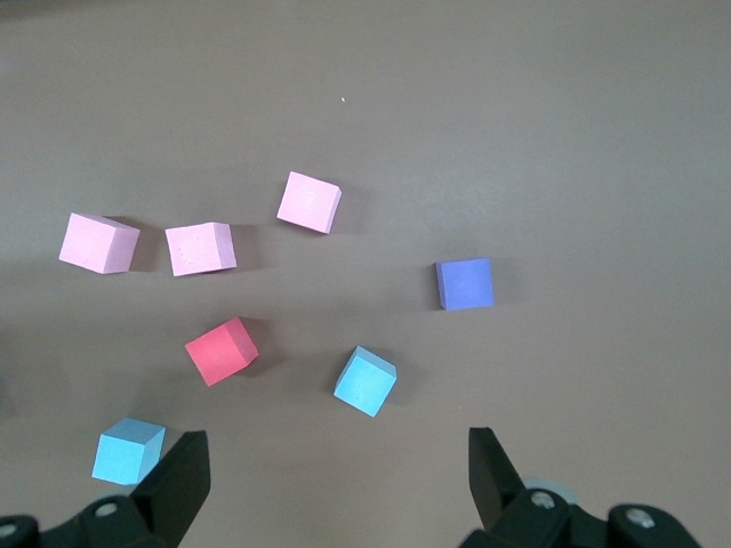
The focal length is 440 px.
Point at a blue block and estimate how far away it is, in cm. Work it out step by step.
Pixel: (367, 381)
Endpoints: (352, 406), (379, 358)
Apparent size = sqrt((379 - 352)**2 + (406 - 358)**2) = 55 px
Physical size ~ 6.9 cm
Distance from the camera = focal length * physical size / apparent size = 440 * 6.9 / 55 = 55.2 cm
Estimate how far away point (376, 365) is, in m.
0.56
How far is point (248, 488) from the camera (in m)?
0.63
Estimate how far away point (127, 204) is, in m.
0.61
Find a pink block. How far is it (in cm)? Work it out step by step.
Pixel: (99, 244)
Endpoints: (92, 269), (106, 218)
Apparent size = sqrt((106 - 92)**2 + (269 - 218)**2) = 53 px
Physical size ~ 6.9 cm
Distance from the camera = focal length * physical size / apparent size = 440 * 6.9 / 53 = 57.3 cm
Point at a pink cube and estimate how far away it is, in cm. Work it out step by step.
Pixel: (224, 351)
Endpoints: (197, 366), (250, 336)
Apparent size = sqrt((250 - 197)**2 + (366 - 336)**2) = 61 px
Physical size ~ 7.6 cm
Distance from the camera = focal length * physical size / apparent size = 440 * 7.6 / 61 = 54.8 cm
